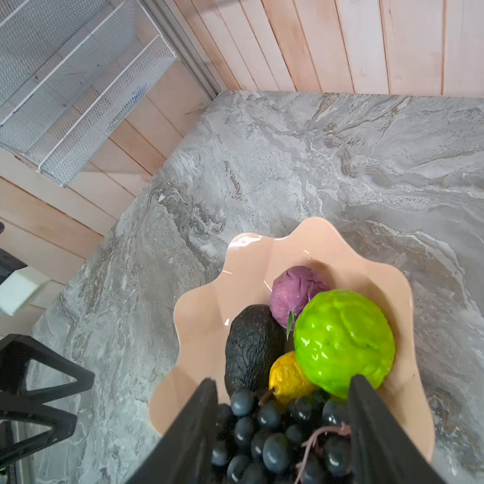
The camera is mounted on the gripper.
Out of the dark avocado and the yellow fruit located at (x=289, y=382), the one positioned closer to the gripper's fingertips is the yellow fruit.
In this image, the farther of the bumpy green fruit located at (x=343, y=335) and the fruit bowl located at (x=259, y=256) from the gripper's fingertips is the fruit bowl.
